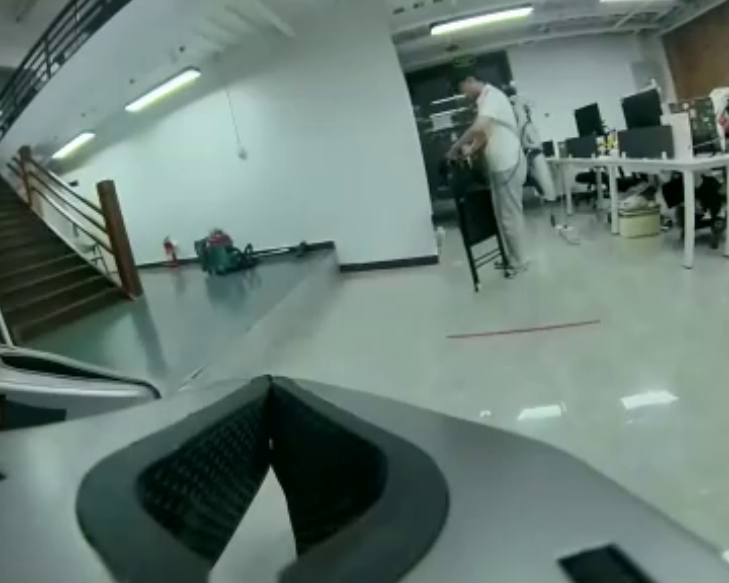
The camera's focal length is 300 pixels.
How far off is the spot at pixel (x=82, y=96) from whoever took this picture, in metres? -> 2.068m
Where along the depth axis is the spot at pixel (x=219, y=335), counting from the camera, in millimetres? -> 1595mm
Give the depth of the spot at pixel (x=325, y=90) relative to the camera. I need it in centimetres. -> 264.7cm
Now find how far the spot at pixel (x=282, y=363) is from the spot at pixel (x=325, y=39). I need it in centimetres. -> 302.9cm
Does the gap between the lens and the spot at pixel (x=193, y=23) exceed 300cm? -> no
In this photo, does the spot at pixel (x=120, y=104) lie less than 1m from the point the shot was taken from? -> no
